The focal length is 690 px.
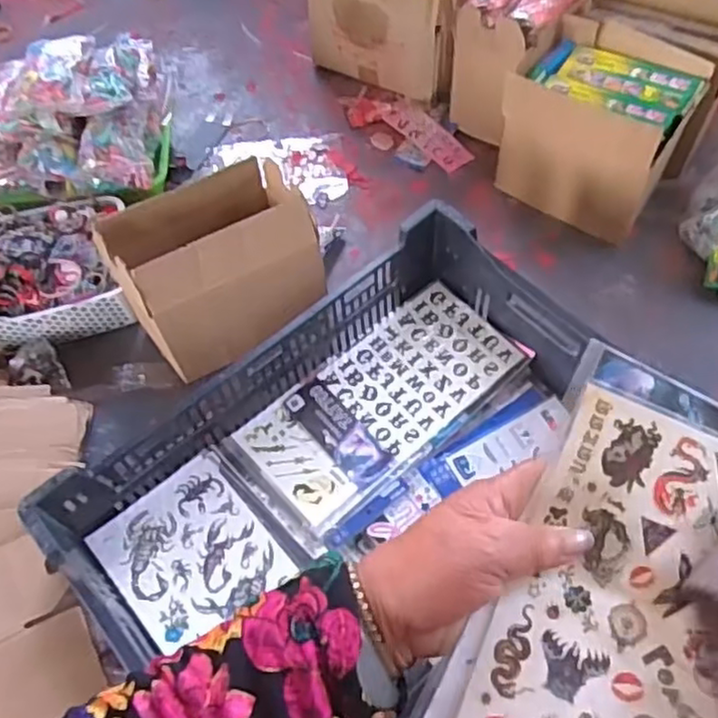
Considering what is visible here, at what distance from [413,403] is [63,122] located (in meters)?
0.66

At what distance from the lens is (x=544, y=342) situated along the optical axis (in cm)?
86.0

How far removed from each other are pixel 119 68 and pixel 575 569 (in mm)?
991

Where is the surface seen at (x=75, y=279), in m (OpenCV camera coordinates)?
(-0.389, -0.109, 0.945)

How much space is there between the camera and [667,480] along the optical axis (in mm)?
337

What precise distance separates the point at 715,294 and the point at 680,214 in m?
0.15

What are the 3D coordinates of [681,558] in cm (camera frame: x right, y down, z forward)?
(15.8, 9.8, 33.6)

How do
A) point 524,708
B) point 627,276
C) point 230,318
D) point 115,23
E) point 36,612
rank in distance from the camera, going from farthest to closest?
point 115,23
point 627,276
point 230,318
point 36,612
point 524,708

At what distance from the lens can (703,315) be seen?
998 mm

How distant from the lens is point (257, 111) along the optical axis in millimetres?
1282

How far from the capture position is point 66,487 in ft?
2.35

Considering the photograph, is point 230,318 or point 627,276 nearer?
point 230,318

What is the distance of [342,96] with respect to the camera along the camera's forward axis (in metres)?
1.28

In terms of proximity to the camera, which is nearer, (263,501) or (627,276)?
(263,501)

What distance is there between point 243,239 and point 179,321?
0.13 m

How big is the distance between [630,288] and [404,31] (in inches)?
22.31

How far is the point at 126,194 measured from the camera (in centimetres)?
106.2

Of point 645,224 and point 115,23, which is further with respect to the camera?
point 115,23

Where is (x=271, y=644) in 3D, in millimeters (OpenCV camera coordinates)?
(-40, 129, 311)

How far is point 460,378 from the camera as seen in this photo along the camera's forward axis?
0.88 meters

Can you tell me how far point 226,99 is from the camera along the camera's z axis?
4.295ft

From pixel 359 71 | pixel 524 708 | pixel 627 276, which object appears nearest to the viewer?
pixel 524 708

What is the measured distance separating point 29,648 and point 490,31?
3.327ft
